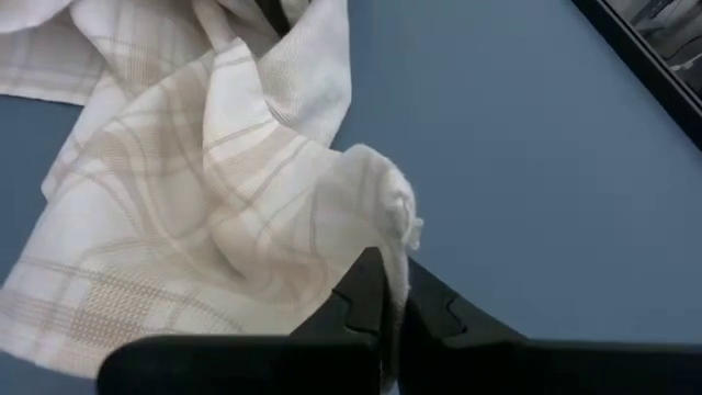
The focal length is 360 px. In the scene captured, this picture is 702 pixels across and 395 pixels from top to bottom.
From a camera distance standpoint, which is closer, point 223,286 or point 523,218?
point 223,286

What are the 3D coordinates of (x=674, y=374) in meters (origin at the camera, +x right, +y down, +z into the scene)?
(0.033, 0.018, 0.036)

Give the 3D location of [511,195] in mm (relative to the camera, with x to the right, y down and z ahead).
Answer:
(128, -3, 284)

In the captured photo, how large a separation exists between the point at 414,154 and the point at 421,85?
7.7cm

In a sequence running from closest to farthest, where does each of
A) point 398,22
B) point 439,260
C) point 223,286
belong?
point 223,286 < point 439,260 < point 398,22

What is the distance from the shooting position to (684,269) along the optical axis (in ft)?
0.944

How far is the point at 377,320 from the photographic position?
0.209 ft

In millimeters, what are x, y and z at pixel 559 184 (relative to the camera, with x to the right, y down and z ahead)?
(177, -13, 300)

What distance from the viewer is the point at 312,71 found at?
247mm

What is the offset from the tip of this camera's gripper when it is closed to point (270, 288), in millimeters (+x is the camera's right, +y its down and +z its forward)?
(-54, 29, 81)

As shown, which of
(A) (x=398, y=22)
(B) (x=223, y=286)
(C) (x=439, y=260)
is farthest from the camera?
(A) (x=398, y=22)

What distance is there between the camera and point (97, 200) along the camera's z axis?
192 millimetres

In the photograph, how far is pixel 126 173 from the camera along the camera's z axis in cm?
20.8

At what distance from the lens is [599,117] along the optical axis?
34.9 cm

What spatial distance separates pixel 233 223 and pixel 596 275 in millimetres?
265

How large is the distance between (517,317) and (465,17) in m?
0.306

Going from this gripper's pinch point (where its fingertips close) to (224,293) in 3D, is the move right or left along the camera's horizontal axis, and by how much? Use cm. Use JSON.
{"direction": "left", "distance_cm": 7.7}

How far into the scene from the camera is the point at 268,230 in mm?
195

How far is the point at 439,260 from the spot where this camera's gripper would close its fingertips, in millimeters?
149

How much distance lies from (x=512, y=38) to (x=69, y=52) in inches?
15.72

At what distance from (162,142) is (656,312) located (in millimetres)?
373

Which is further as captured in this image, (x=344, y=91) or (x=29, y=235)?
(x=344, y=91)

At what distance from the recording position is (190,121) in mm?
238

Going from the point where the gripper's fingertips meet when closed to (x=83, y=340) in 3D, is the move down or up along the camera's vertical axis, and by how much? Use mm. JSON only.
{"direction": "down", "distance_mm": 45}

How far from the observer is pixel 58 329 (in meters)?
0.159

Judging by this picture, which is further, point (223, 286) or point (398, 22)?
point (398, 22)

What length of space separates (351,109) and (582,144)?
0.220m
